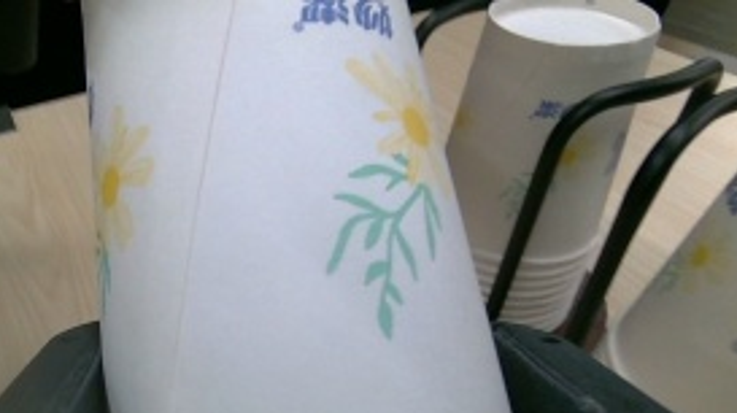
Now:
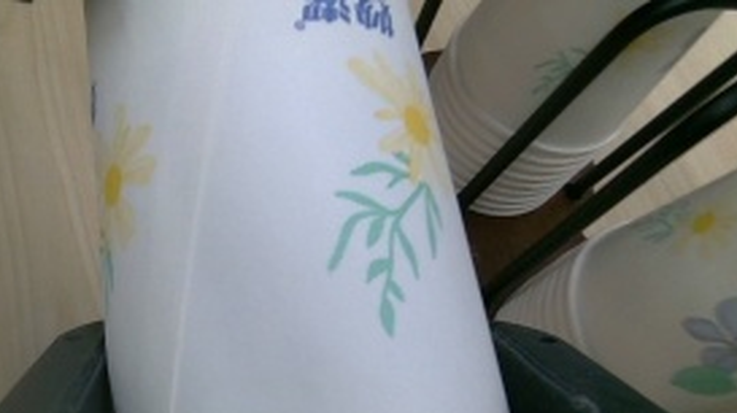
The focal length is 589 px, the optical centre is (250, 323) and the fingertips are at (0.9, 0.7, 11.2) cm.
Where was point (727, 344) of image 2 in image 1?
out of view
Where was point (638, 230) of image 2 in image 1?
[650, 292]
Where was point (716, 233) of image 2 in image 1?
[715, 259]
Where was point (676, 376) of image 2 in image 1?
out of view
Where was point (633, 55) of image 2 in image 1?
[573, 165]
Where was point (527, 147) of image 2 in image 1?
[519, 264]
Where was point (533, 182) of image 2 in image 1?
[541, 297]
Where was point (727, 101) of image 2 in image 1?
[658, 158]
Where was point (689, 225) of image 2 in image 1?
[689, 263]
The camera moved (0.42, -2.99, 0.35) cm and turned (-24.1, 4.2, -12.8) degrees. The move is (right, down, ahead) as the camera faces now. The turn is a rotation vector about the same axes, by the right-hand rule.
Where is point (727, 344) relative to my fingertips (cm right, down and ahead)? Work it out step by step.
Same point in image 1: out of view, so can't triangulate
Estimated depth ~ 13.8 cm
Right of the camera = (x - centre x) * depth / focal length = (727 - 250) * 13.8 / 589 = 11.2 cm
Down from the camera = (y - centre y) * depth / focal length = (344 - 323) * 13.8 / 589 = 0.5 cm
Offset = (right, down, depth) - fingertips = (11.2, 0.5, 13.8) - (0.9, 0.7, 11.2) = (10.3, -0.2, 2.6) cm
Between the fingers? no
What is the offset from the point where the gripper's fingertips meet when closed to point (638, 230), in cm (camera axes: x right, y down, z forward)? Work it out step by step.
Same point in image 1: (650, 292)
Lens distortion: small
Without the rotation = (650, 292) rotated by (24.1, -4.2, 12.8) degrees = (644, 126)
Parallax in y = 126 - 230 = -104 px
Pixels from centre = 126 - 323 = -197 px
Depth = (focal length * move down - pixels from centre * move ahead) / parallax = (589 * (-2.99) - (-197) * 0.35) / (-104) = (-1761.11 - (-68.95)) / (-104) = -1692.16 / (-104) = 16.3 cm
Right of the camera = (x - centre x) * depth / focal length = (638 - 250) * 16.3 / 589 = 10.7 cm
Down from the camera = (y - centre y) * depth / focal length = (230 - 323) * 16.3 / 589 = -2.6 cm
Offset = (right, down, depth) - fingertips = (10.7, -2.6, 16.3) - (0.9, 0.7, 11.2) = (9.8, -3.3, 5.1) cm
Between the fingers? no
